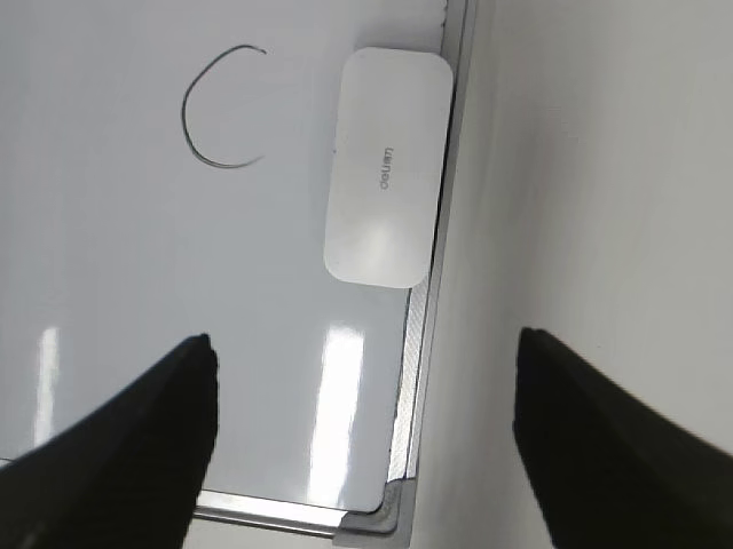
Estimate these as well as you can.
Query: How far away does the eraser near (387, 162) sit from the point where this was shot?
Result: 31.7 cm
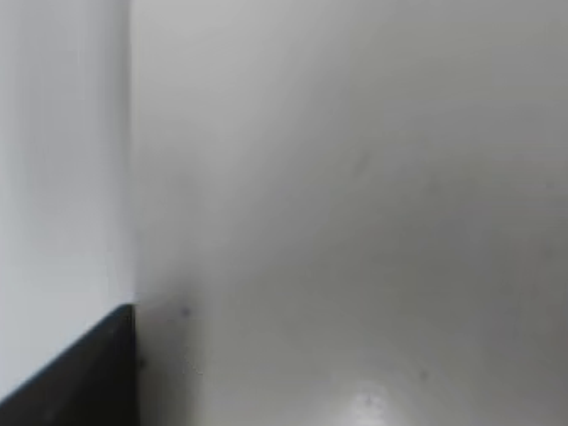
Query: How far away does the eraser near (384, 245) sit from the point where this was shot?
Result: 10.0 cm
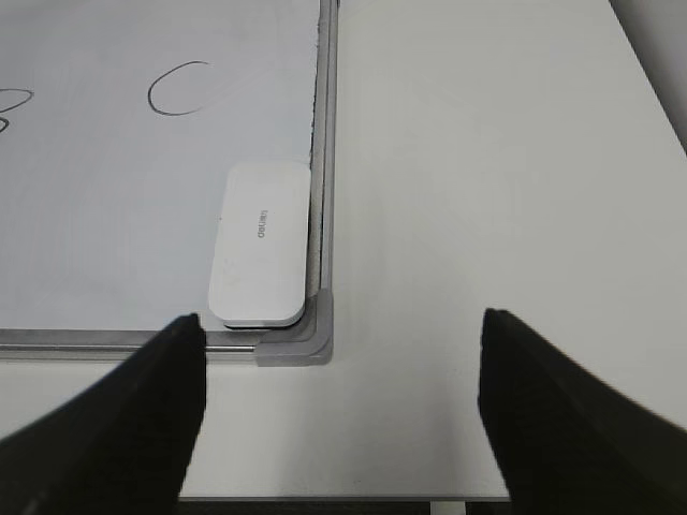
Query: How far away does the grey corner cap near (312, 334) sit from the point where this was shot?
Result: 32.7 cm
